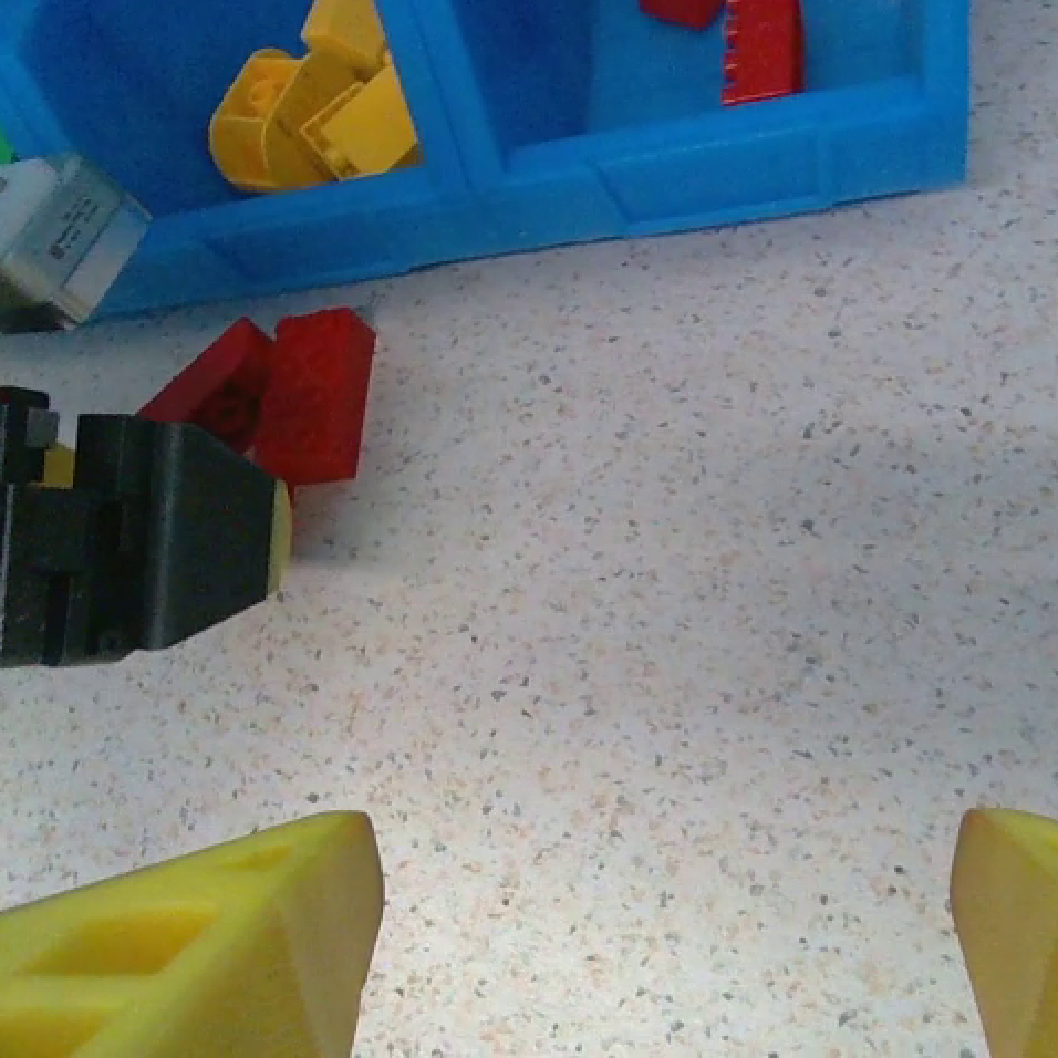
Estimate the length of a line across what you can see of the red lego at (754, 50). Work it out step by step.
Real size: about 2.7 cm
Edge pixels: (727, 50), (804, 50)
Apparent size = 804 - 727 = 77 px
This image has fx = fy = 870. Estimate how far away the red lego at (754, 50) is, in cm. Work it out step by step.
Depth = focal length * real size / apparent size = 870 * 2.7 / 77 = 30.5 cm
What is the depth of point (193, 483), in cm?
22.6
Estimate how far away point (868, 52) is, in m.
0.32
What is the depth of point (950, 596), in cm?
24.5
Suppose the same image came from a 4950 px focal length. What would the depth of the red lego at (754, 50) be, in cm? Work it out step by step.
Depth = focal length * real size / apparent size = 4950 * 2.7 / 77 = 173.6 cm
